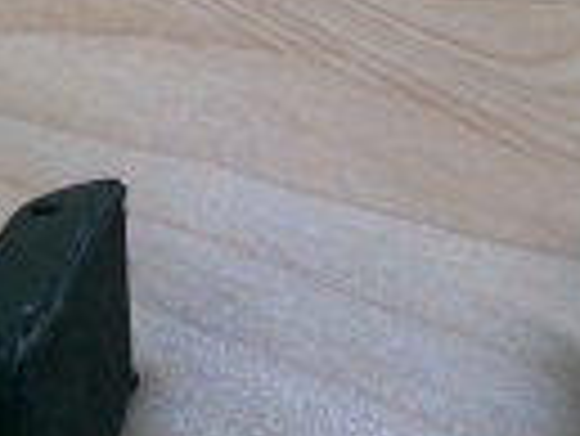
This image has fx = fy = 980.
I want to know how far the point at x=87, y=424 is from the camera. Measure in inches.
About 3.1 in
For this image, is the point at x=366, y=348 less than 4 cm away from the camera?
Nope
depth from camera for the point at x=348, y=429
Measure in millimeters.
About 103 mm
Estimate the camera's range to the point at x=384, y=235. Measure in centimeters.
About 11.8 cm
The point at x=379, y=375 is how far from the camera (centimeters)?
About 10.7 cm
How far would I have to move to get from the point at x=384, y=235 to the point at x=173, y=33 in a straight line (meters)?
About 0.045 m
